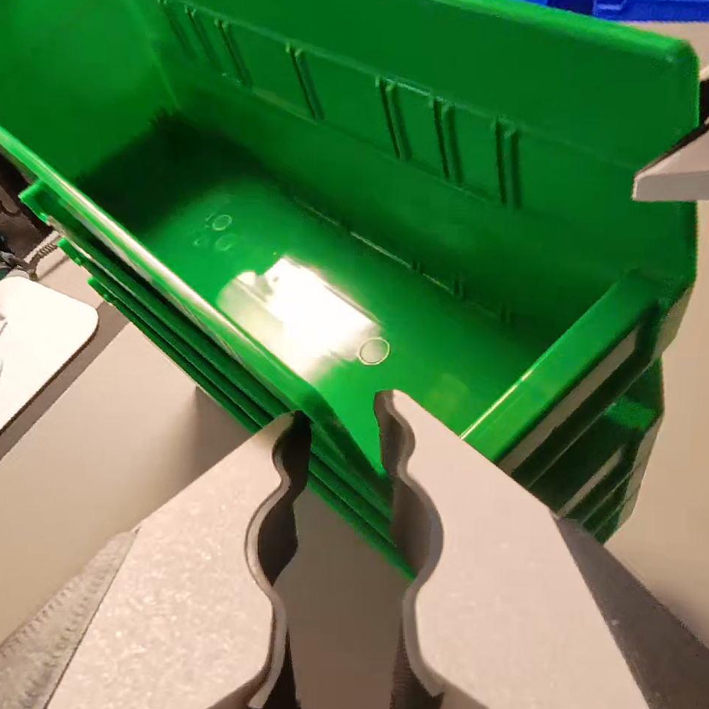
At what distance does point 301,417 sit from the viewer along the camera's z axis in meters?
0.127

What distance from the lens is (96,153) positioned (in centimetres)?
33.6

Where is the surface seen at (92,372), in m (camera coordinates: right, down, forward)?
(-0.205, 0.020, 0.470)

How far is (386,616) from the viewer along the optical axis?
11.08 inches

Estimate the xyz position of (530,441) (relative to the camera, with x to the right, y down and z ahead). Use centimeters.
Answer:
(4.3, 2.3, 14.5)

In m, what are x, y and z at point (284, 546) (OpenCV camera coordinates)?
(-0.013, 0.035, 0.102)

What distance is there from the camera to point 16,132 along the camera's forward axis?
309 millimetres

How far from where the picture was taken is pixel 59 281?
22.32 inches

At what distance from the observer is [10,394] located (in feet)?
1.550

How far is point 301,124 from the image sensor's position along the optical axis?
0.875ft

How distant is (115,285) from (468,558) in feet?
0.735

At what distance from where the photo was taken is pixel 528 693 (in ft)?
0.208

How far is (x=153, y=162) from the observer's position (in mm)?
349
